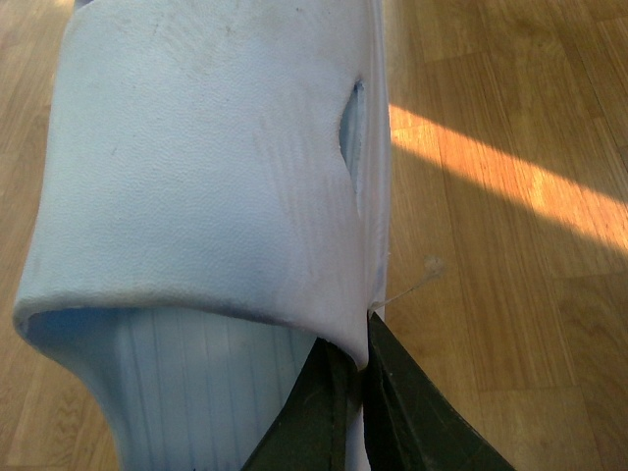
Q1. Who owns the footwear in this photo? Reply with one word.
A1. Unknown

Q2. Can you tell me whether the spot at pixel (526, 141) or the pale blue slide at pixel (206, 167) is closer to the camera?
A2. The pale blue slide at pixel (206, 167).

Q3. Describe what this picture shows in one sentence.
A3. A dark gripper is at the edge of a pale blue open-toed slipper, above a brown wood-look floor crossed by a bright band of light.

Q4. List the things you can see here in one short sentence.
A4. A pale blue slipper, dark gripper fingers and a wooden floor with a strip of sunlight are in view.

